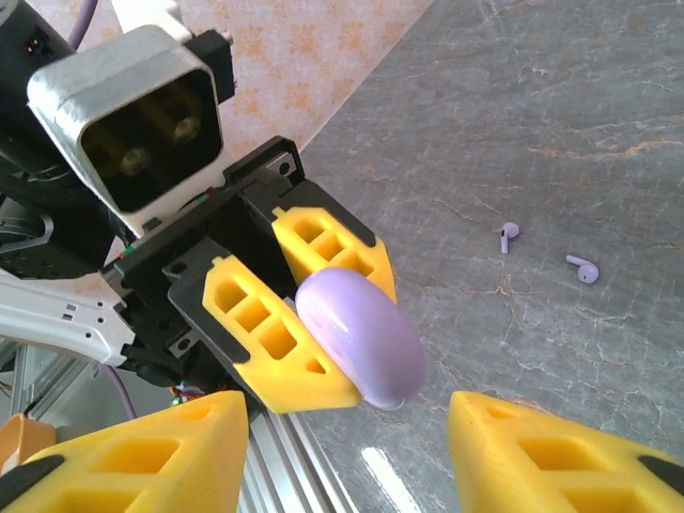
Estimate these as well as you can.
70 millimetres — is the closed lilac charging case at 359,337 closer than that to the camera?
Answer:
No
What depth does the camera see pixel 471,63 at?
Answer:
577 millimetres
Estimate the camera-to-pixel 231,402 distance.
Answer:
83 millimetres
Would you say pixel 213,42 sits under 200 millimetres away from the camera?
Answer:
Yes
